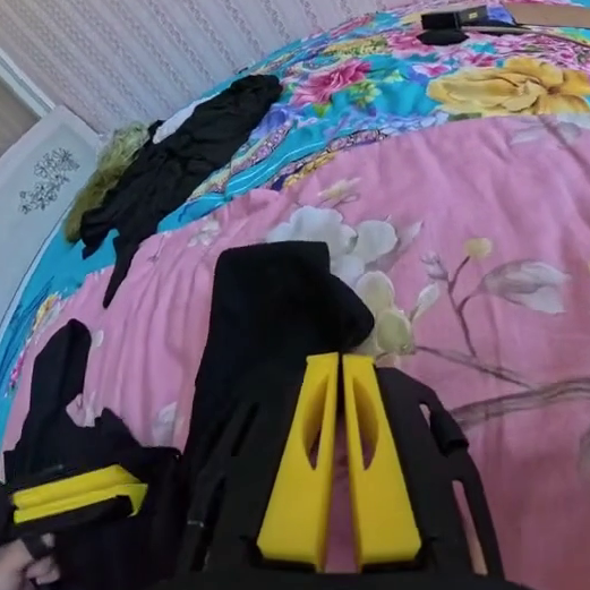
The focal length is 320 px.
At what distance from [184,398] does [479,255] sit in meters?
0.257

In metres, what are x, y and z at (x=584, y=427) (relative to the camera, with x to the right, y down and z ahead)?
(0.142, 0.059, 0.104)

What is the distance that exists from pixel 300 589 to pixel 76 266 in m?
0.937

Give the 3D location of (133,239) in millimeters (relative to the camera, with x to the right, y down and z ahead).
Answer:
(-280, -102, 523)

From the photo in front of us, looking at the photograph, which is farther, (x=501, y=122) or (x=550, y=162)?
(x=501, y=122)

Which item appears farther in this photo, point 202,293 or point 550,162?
point 202,293

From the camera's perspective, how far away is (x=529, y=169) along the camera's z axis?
0.692 feet

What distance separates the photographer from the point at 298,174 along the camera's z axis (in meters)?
0.380

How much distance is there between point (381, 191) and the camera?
269 mm

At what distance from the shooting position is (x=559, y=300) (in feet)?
0.470

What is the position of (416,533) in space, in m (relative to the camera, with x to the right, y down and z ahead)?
(0.024, 0.048, 0.050)

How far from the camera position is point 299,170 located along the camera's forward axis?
1.273 feet

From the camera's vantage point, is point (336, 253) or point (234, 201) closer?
point (336, 253)

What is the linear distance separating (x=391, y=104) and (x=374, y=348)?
36.5 centimetres

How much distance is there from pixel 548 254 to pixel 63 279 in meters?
1.027

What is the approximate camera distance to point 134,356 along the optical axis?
33.3 cm

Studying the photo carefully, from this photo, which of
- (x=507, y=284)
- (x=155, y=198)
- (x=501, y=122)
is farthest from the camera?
(x=155, y=198)

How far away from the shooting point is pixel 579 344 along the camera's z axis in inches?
4.93

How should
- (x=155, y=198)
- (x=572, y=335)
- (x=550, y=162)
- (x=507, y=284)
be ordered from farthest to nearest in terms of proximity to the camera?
1. (x=155, y=198)
2. (x=550, y=162)
3. (x=507, y=284)
4. (x=572, y=335)

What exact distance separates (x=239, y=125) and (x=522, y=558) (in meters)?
0.716

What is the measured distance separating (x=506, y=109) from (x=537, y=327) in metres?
0.289

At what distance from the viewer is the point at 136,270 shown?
0.450 metres

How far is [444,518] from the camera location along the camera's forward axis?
51 millimetres
